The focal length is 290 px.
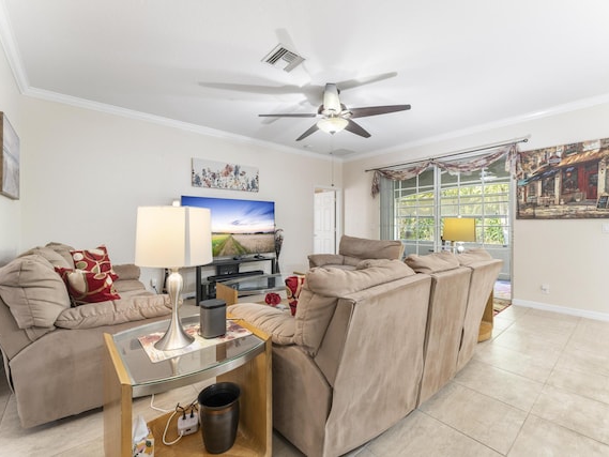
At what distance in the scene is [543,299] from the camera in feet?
12.7

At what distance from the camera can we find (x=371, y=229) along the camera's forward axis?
19.3 feet

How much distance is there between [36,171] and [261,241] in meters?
2.95

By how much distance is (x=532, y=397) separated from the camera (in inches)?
75.2

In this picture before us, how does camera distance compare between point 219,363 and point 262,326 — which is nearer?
point 219,363

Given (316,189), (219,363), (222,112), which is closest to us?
(219,363)

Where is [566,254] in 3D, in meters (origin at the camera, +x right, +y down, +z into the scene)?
(3.27, 0.32, 3.68)

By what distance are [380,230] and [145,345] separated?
4.99m

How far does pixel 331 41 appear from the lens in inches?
93.5

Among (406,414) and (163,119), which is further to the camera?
(163,119)

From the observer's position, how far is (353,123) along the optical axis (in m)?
3.25

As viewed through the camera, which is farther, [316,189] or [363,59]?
[316,189]

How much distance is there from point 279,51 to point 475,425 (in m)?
2.97

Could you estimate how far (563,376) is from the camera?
218cm

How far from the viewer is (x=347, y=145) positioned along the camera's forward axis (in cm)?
536

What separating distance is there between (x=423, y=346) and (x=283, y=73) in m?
2.65

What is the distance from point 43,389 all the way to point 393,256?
3.81 meters

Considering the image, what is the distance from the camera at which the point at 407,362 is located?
1525 mm

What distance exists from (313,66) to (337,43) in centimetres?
39

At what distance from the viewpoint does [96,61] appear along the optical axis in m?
2.67

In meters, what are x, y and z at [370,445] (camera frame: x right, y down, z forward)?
(0.34, 1.11, 1.49)

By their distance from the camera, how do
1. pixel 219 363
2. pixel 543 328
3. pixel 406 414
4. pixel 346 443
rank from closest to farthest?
pixel 219 363 < pixel 346 443 < pixel 406 414 < pixel 543 328

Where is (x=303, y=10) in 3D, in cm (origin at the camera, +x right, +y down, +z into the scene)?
(-1, -153, 205)
